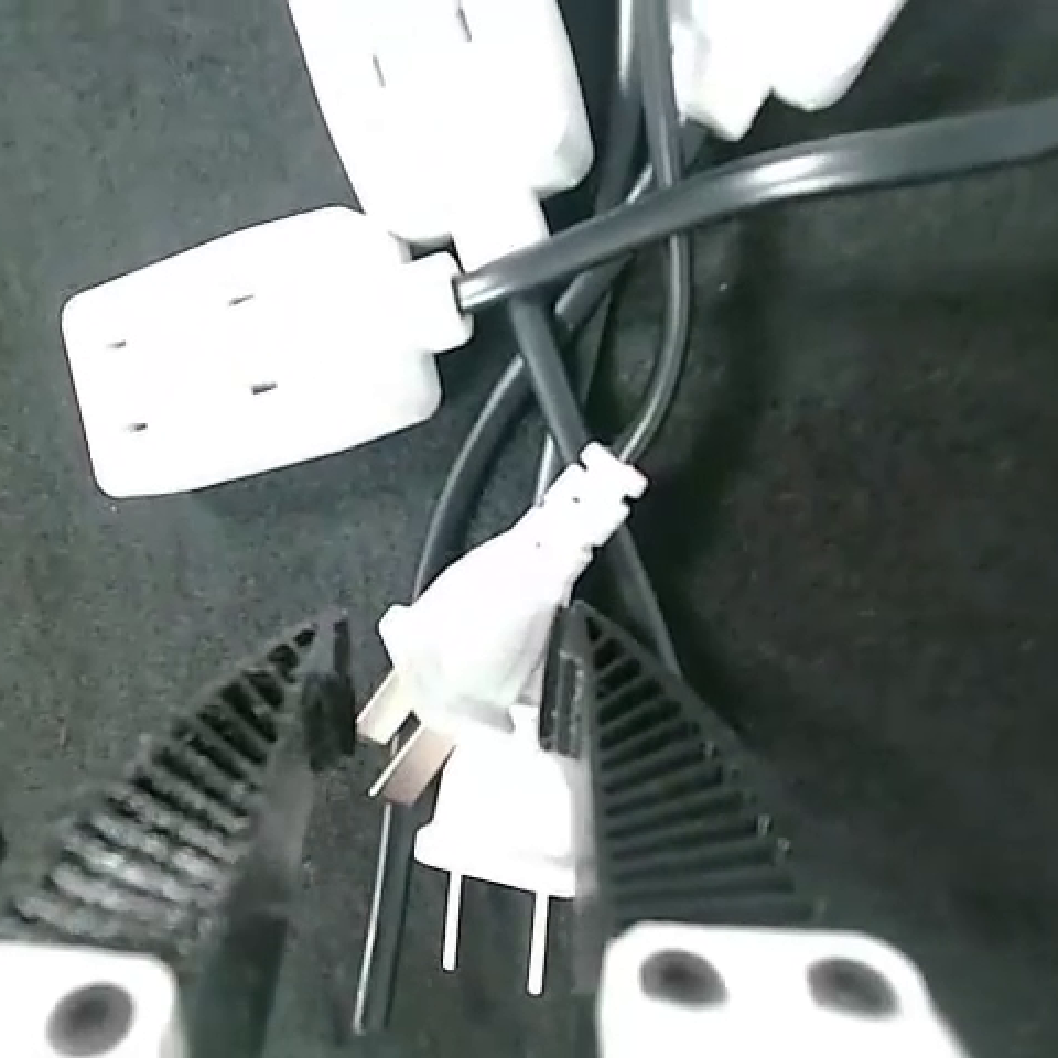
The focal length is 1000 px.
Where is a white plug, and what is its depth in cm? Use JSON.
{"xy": [274, 347], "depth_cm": 12.9}
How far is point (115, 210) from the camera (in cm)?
15.8
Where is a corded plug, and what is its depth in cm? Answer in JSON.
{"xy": [466, 649], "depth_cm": 12.1}
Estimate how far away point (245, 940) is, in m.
0.092
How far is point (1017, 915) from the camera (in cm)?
12.0
